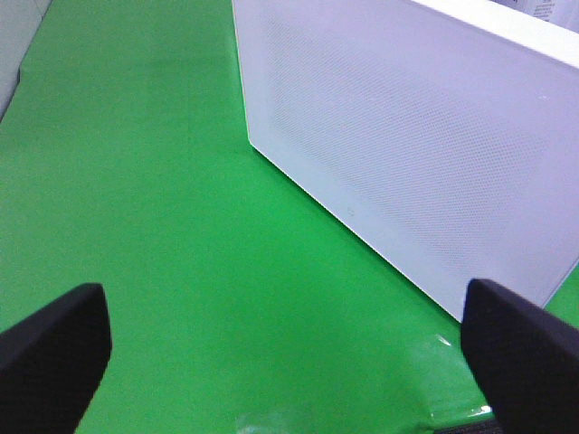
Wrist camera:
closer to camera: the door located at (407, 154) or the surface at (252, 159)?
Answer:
the door located at (407, 154)
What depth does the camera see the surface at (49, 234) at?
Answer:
48.0 centimeters
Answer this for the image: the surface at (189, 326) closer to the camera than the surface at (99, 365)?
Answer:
no
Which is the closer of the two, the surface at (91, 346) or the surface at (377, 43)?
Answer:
the surface at (91, 346)
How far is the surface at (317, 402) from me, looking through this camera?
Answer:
35.1 centimeters
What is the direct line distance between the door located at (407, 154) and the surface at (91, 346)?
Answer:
27.4 centimeters
